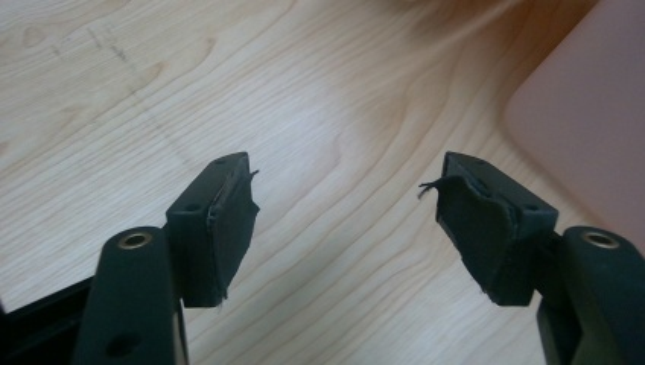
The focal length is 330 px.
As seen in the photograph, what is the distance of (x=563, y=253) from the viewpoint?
6.8 cm

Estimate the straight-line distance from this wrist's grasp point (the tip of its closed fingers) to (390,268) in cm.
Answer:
6.0

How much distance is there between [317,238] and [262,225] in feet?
0.09

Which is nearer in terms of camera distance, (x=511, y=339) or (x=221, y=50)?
(x=511, y=339)

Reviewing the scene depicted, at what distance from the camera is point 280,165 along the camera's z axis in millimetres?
168

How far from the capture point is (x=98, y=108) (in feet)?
0.56

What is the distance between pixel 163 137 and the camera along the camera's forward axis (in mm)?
168

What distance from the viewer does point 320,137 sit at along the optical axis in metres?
0.18

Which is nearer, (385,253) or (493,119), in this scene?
(385,253)

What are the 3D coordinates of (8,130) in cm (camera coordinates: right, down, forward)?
(-15.5, -2.6, 16.1)

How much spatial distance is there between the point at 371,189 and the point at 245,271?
0.07m

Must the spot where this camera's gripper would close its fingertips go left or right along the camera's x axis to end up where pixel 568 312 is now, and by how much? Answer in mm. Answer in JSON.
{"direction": "right", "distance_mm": 39}

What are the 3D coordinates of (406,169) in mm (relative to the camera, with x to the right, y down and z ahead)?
(44, -7, 174)

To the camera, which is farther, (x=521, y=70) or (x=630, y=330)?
(x=521, y=70)

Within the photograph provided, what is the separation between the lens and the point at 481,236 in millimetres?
85

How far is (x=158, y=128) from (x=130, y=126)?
0.047 feet

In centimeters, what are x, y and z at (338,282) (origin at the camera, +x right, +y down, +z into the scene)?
(0.7, 4.5, 14.8)

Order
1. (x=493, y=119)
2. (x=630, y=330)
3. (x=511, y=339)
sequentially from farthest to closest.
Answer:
(x=493, y=119)
(x=511, y=339)
(x=630, y=330)

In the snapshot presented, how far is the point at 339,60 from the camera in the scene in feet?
0.65

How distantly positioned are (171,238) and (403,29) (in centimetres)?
19.9

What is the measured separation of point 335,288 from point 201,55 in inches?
5.86

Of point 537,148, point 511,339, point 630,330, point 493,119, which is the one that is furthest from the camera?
point 493,119

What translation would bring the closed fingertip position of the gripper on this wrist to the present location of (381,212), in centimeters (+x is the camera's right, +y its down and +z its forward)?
(1.9, 1.3, 5.2)

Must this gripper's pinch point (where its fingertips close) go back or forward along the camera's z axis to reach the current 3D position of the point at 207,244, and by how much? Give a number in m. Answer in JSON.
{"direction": "back", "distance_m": 0.037}

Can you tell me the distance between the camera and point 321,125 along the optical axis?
0.589ft

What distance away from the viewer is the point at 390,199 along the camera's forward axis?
0.546 ft

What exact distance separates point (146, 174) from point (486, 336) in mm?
174
